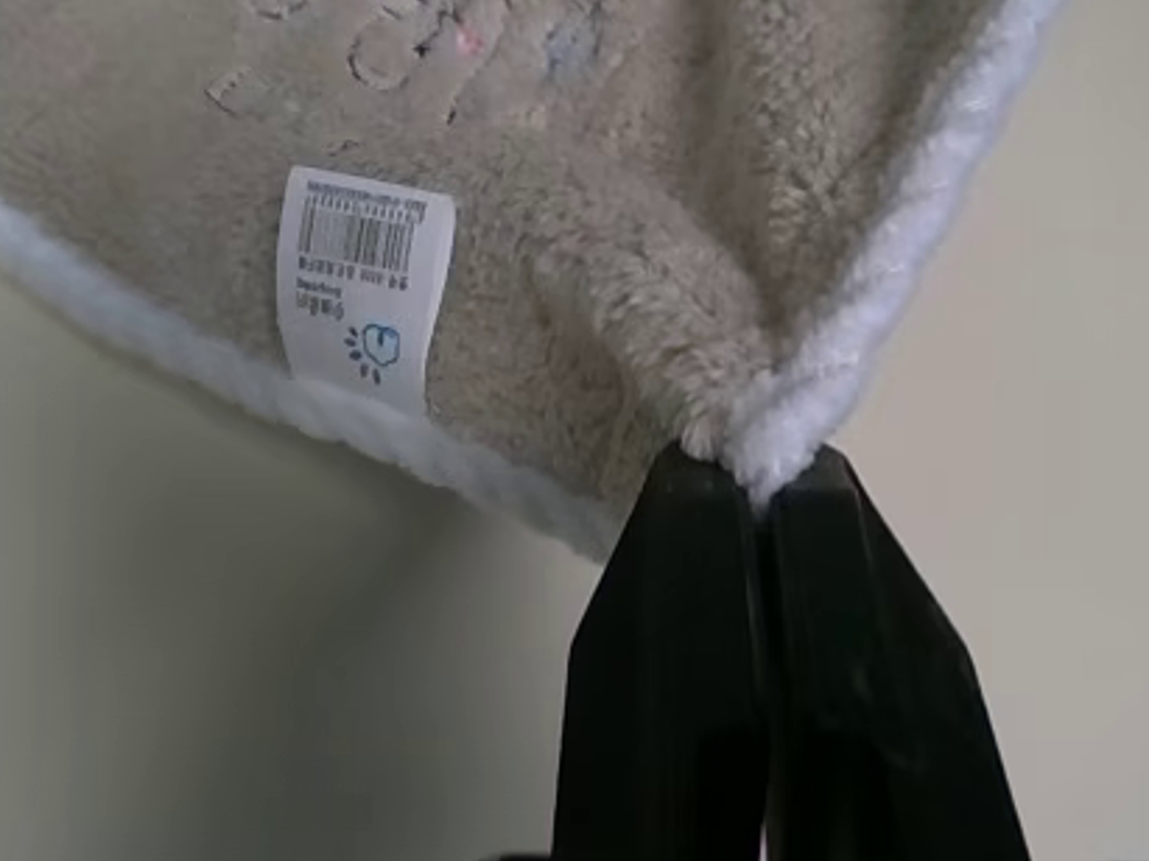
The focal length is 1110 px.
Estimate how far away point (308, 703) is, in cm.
19.5
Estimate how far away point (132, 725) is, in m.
0.189
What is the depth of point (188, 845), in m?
0.188
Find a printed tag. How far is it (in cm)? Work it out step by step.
Position in the image: (362, 297)
Edge pixels: (341, 387), (375, 180)
Size in the image = √((375 − 341)² + (387 − 180)²) = 210 px
Actual size ≈ 3.0 cm
Depth = focal length × actual size ÷ size in the image = 1110 × 3.0 ÷ 210 = 15.9 cm
